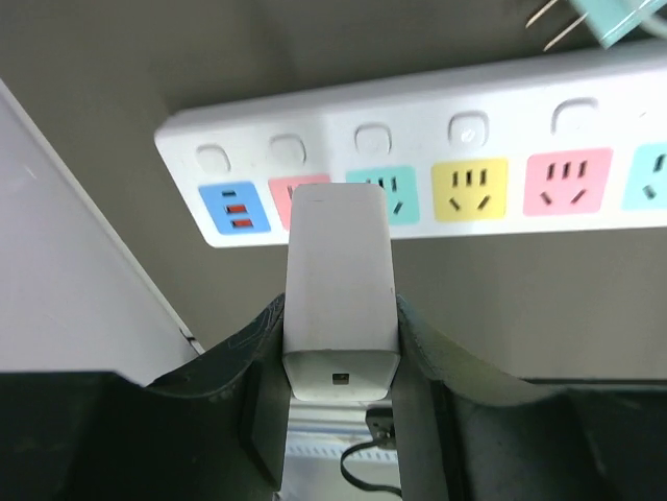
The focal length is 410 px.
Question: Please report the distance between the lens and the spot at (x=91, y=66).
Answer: 0.223 metres

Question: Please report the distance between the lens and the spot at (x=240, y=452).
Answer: 0.071 metres

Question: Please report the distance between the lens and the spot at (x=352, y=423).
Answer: 0.425 metres

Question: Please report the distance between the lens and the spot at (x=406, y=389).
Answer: 0.100 metres

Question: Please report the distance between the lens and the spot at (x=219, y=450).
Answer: 0.061 metres

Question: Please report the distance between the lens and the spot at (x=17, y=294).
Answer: 0.301 metres

